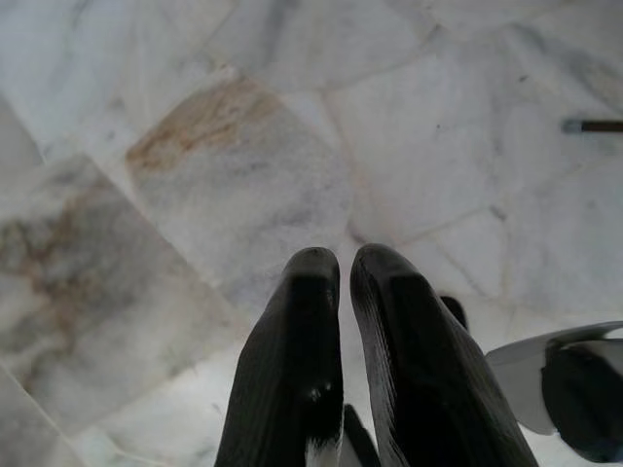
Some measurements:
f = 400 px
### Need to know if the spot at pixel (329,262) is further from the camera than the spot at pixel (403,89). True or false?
False

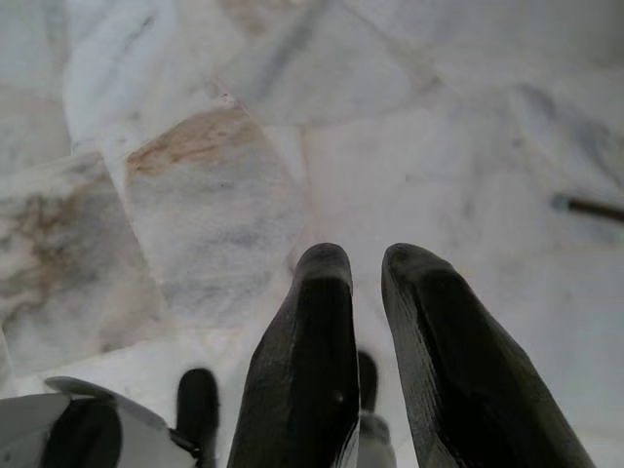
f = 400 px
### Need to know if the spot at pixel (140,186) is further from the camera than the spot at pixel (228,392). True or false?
True

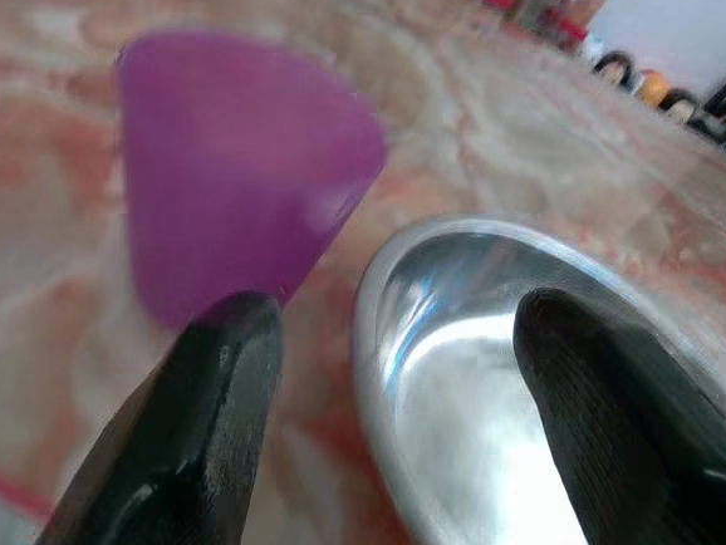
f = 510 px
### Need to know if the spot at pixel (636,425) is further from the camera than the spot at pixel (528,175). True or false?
False

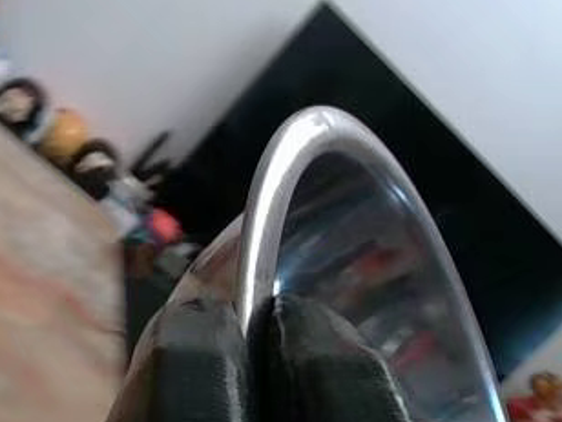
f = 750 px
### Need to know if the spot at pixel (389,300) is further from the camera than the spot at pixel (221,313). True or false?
True

